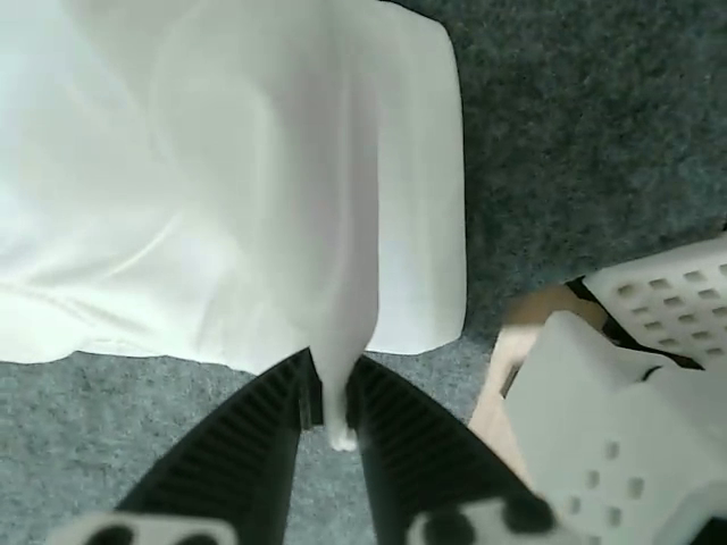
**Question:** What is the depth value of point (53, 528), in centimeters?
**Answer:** 23.6 cm

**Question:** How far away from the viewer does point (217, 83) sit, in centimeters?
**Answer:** 15.1 cm

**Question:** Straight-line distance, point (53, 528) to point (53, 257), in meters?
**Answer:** 0.147 m

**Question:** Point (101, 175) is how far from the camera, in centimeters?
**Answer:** 16.1 cm

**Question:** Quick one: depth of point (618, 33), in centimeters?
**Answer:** 15.7 cm

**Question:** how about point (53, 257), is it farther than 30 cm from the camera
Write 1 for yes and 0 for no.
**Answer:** 0

